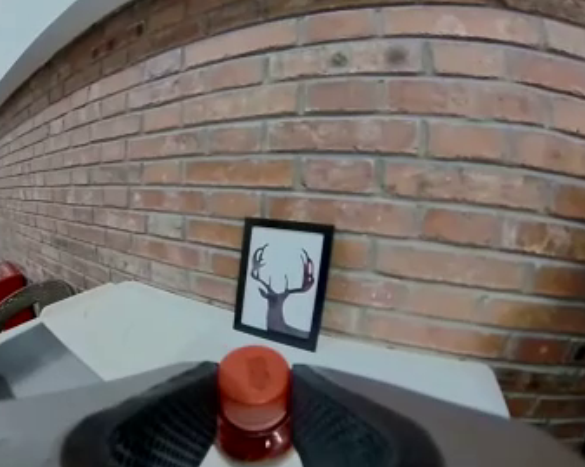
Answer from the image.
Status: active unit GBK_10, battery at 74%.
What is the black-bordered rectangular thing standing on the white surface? It is a framed picture of a deer with large antlers.
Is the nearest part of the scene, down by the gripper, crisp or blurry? Rather blurry
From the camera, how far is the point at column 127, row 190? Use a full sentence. From where the picture was taken, the point at column 127, row 190 is about 55.5 centimeters away.
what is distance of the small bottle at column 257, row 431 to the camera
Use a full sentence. From where the picture was taken, the small bottle at column 257, row 431 is about 9.6 centimeters away.
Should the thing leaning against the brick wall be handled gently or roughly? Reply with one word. Gently
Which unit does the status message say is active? GBK_10
